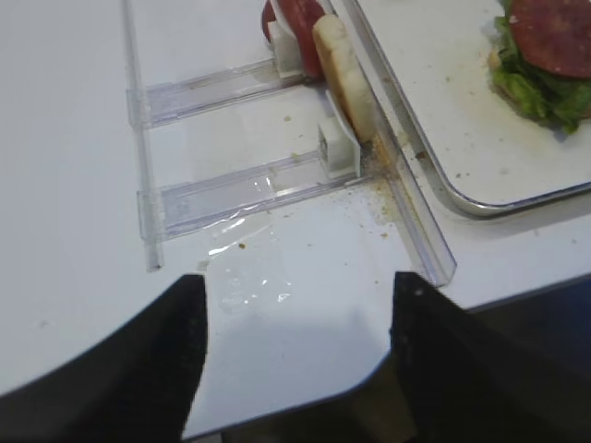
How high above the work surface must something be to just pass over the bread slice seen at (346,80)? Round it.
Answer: 9 cm
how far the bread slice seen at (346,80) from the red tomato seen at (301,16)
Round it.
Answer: 9 cm
